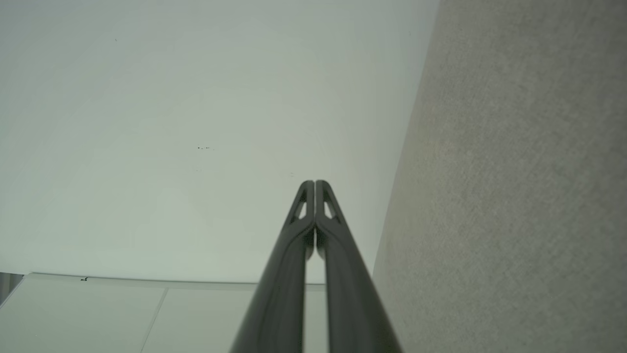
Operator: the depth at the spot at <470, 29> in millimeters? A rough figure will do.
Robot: about 209 millimetres
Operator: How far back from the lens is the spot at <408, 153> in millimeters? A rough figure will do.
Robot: about 359 millimetres
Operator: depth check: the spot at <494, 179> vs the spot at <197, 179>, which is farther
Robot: the spot at <197, 179>
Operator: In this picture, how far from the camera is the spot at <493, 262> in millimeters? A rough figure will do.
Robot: about 183 millimetres
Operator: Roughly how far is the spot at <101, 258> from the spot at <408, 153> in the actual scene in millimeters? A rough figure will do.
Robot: about 1098 millimetres
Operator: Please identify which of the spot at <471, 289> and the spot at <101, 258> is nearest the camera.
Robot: the spot at <471, 289>
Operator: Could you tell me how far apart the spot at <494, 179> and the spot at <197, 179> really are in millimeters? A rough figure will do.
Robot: about 682 millimetres
